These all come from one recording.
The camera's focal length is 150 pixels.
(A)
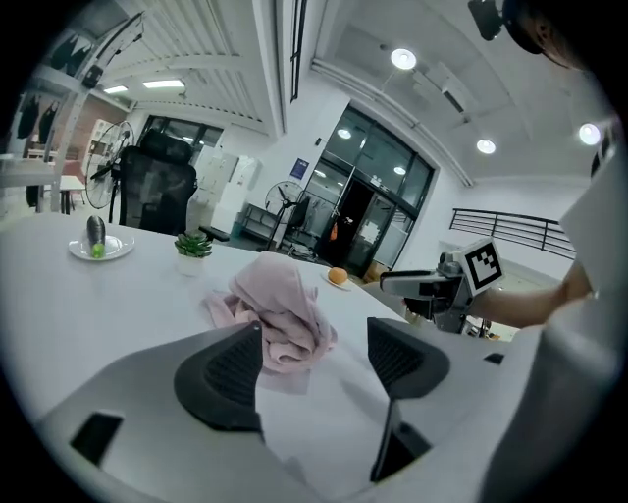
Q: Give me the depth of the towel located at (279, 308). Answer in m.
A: 0.18 m
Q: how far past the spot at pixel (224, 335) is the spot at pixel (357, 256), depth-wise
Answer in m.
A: 3.98 m
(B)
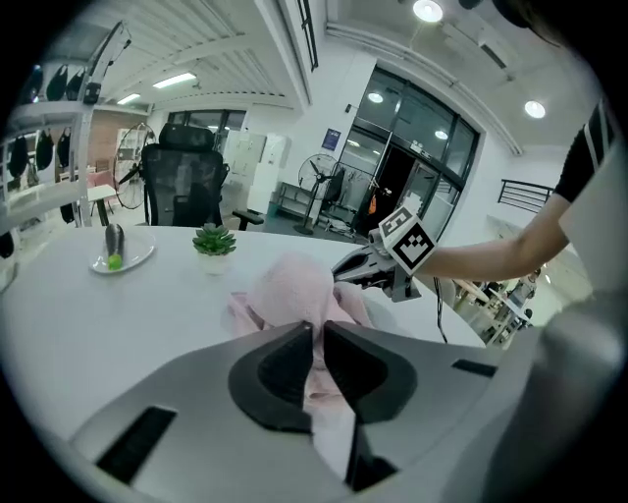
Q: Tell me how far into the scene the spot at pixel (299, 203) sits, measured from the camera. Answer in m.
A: 3.19 m
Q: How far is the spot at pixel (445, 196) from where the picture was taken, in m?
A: 3.08 m
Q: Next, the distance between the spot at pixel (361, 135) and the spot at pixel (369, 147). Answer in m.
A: 0.34 m
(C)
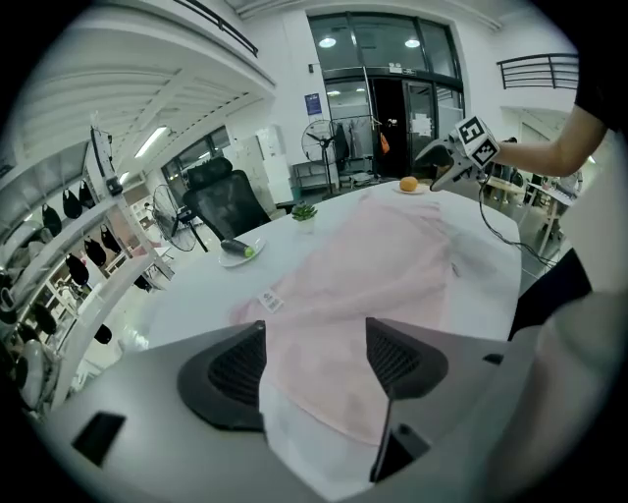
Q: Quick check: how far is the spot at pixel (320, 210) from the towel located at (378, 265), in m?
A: 0.34 m
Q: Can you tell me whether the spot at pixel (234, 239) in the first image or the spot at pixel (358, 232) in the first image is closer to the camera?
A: the spot at pixel (234, 239) in the first image
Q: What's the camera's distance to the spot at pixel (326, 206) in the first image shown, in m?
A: 3.57 m
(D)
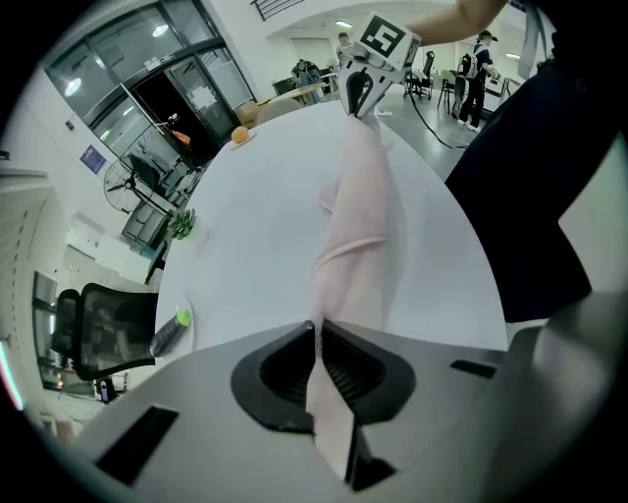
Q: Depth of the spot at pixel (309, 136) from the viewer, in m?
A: 0.37 m
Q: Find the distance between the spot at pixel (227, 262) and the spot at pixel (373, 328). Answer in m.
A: 0.25 m
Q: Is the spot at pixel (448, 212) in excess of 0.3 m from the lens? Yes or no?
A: no
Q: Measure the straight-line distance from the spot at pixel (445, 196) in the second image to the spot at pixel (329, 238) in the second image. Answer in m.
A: 3.47 m
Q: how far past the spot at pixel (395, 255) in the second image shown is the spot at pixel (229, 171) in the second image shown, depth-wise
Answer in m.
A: 2.46 m
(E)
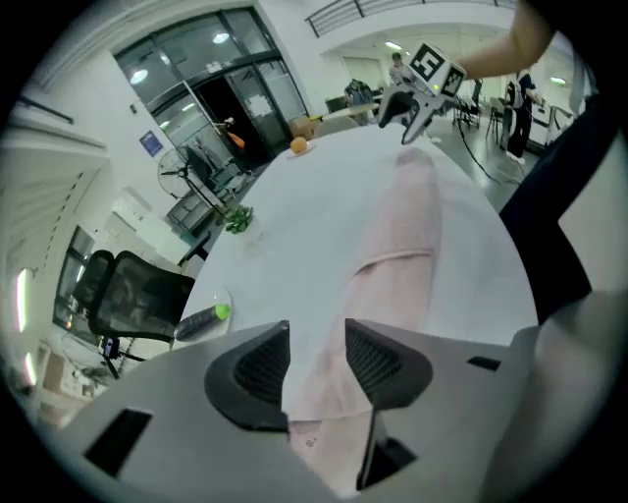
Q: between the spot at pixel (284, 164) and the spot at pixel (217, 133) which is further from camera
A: the spot at pixel (217, 133)
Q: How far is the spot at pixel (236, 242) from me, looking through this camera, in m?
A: 0.36 m
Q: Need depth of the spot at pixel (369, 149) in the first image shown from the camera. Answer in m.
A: 3.43 m
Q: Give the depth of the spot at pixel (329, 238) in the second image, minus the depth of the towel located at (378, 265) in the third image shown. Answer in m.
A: 2.65 m
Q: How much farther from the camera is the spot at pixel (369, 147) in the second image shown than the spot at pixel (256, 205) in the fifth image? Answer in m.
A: 2.39 m
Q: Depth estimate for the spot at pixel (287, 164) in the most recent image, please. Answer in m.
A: 0.56 m
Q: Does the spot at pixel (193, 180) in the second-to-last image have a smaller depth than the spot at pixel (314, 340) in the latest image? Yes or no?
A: no
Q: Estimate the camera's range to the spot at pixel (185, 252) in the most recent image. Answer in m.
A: 2.28 m
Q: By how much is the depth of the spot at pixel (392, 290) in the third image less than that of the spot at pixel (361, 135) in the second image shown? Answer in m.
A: 2.48 m
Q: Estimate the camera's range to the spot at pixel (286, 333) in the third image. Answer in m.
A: 0.21 m
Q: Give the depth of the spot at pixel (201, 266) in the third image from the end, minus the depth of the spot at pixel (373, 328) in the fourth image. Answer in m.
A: 0.26 m
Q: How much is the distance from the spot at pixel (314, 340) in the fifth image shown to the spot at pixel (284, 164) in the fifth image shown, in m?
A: 0.65 m
